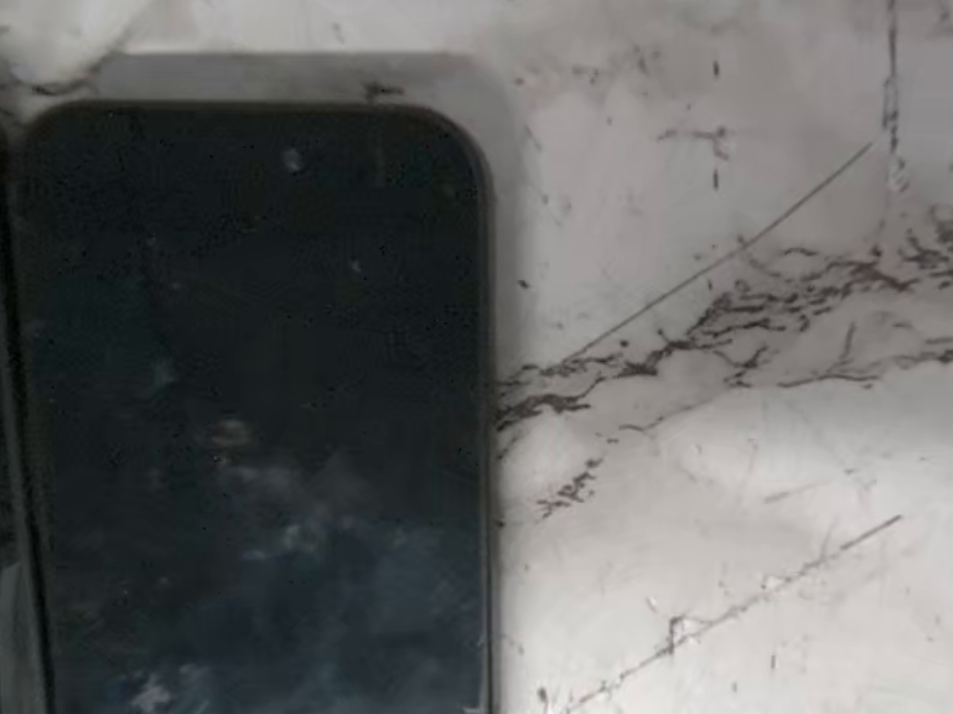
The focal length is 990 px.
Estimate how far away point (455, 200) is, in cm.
14.2
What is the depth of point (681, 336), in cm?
15.4
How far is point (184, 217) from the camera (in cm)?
14.5
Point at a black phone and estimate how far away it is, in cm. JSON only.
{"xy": [249, 257], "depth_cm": 14.6}
